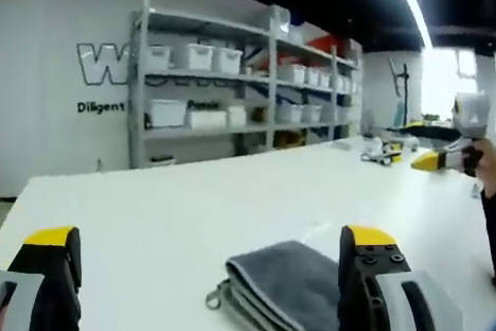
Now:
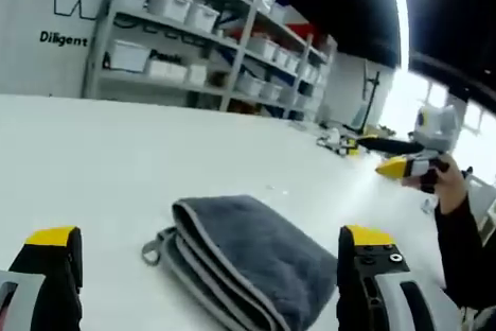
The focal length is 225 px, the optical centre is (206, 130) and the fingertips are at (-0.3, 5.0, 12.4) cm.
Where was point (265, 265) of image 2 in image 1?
[300, 298]
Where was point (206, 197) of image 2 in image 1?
[252, 252]
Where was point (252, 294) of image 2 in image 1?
[288, 323]
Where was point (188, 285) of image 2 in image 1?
[243, 322]
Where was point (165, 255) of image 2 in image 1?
[224, 300]
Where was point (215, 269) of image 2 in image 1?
[261, 307]
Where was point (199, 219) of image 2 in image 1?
[246, 270]
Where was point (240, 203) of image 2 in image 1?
[281, 249]
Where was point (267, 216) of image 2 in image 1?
[304, 257]
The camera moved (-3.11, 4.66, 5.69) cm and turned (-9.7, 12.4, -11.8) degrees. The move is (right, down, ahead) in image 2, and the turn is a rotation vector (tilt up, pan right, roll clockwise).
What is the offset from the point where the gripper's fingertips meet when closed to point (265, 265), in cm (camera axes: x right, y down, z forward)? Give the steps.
Same point in image 1: (300, 298)
Lens distortion: too large to triangulate
Depth by eye ≈ 18.1 cm
Right of the camera ≈ 5.6 cm
Down from the camera ≈ 12.8 cm
Offset = (right, down, depth) − fingertips = (5.6, 12.8, 18.1) − (-0.3, 5.0, 12.4) = (5.9, 7.8, 5.7) cm
Between the fingers? no
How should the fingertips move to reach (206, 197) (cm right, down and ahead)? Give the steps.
Same point in image 1: (252, 252)
Lens distortion: too large to triangulate
Depth by eye ≈ 25.8 cm
Right of the camera ≈ 0.0 cm
Down from the camera ≈ 7.9 cm
Offset = (right, down, depth) − fingertips = (0.0, 7.9, 25.8) − (-0.3, 5.0, 12.4) = (0.3, 2.9, 13.4) cm
Between the fingers? no
